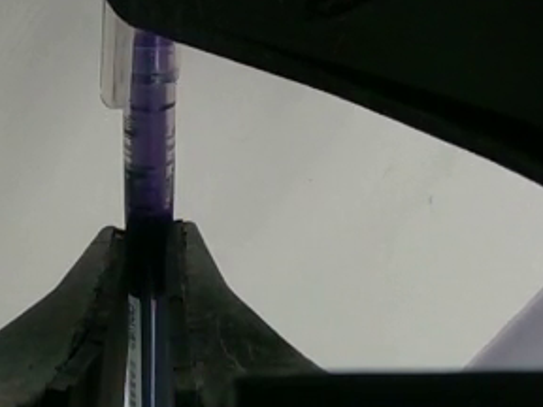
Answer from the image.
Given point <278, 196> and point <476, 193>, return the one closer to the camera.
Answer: point <278, 196>
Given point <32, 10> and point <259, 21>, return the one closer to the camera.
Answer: point <259, 21>
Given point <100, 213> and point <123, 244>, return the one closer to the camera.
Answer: point <123, 244>
